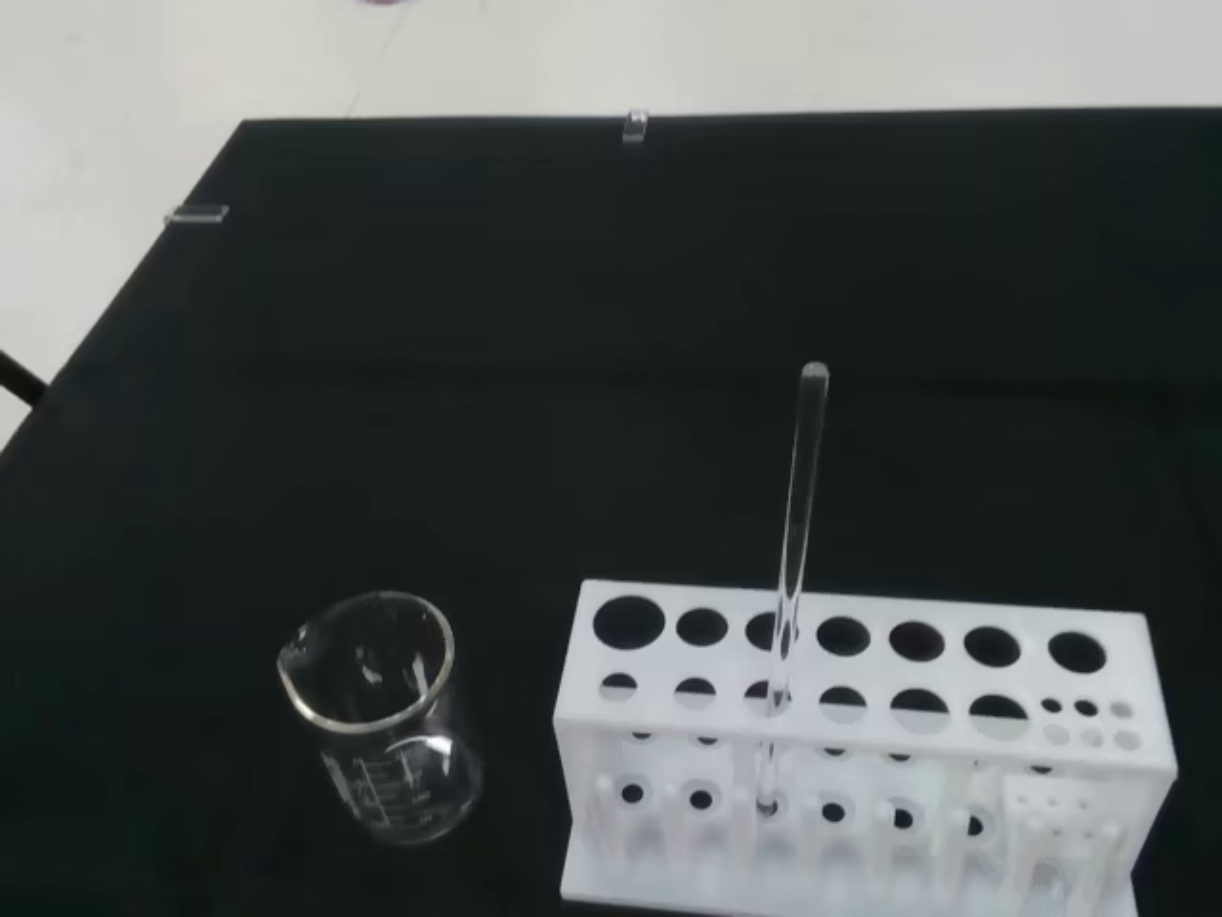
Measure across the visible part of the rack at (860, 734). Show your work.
Actual size: about 22.6 cm
Edges: (559, 741), (1174, 775)
Size in pixels = sqrt((1174 - 559)^2 + (775 - 741)^2) = 616 px
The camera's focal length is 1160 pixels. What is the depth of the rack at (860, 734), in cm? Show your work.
Distance = focal length * actual size / size in pixels = 1160 * 22.6 / 616 = 42.6 cm
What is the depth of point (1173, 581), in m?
0.585
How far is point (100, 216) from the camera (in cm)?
228.8
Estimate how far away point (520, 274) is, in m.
0.821
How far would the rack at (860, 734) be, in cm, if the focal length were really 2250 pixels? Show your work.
Distance = focal length * actual size / size in pixels = 2250 * 22.6 / 616 = 82.5 cm
